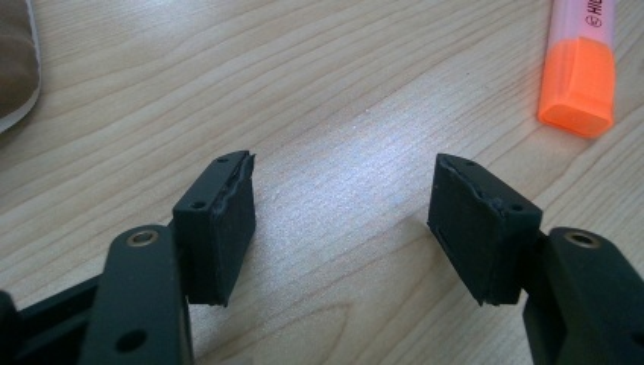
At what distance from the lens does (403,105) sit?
13.4cm

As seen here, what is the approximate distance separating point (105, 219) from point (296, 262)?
0.203ft

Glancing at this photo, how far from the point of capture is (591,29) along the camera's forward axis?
0.145 m

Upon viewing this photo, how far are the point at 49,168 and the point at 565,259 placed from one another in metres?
0.146

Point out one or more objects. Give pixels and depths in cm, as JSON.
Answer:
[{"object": "highlighter", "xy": [582, 72], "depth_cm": 13.1}]

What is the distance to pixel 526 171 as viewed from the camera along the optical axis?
0.124 m

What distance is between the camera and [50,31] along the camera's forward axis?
0.139m

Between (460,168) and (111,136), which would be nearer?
(460,168)

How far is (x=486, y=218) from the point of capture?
0.235 feet

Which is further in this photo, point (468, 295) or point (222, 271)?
point (468, 295)

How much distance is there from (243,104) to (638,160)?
0.159 m

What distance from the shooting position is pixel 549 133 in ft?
0.439

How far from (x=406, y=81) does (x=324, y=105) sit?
39mm

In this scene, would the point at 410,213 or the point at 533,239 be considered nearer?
the point at 533,239

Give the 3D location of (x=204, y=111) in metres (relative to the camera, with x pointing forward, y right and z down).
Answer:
(0.125, -0.045, -0.027)

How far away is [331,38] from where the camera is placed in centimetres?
14.9

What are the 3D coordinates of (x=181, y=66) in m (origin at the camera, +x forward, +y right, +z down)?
(0.135, -0.058, -0.048)

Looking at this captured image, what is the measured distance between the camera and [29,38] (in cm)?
12.5
